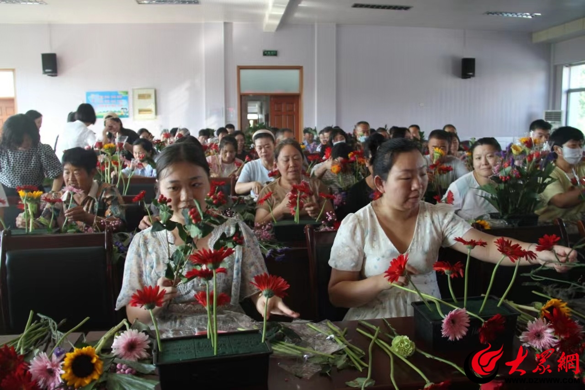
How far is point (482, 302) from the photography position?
1233 millimetres

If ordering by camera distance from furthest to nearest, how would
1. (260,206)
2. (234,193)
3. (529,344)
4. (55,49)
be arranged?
(55,49) → (234,193) → (260,206) → (529,344)

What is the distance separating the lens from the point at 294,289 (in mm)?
2260

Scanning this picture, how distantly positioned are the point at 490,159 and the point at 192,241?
252 cm

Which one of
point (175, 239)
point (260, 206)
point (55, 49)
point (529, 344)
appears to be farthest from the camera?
point (55, 49)

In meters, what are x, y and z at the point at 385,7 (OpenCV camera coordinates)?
(1.70, -3.42, 9.25)

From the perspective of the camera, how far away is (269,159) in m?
4.36

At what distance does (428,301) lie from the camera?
1332 millimetres

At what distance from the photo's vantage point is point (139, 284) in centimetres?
153

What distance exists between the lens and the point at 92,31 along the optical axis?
400 inches

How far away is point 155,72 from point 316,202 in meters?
8.50

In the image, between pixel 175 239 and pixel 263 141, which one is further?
pixel 263 141

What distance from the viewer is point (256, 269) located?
1591 mm

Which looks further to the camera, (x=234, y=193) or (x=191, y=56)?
(x=191, y=56)

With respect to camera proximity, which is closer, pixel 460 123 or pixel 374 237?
pixel 374 237

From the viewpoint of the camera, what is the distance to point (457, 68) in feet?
37.1

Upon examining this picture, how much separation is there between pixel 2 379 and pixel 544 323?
42.1 inches

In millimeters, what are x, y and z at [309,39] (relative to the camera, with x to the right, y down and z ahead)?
(357, -3240, 10609)

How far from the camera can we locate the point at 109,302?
68.4 inches

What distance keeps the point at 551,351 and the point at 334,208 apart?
6.69 feet

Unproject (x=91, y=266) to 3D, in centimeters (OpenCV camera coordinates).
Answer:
(-69, 24, 174)

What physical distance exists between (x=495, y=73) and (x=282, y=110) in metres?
4.96

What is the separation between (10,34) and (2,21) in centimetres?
26
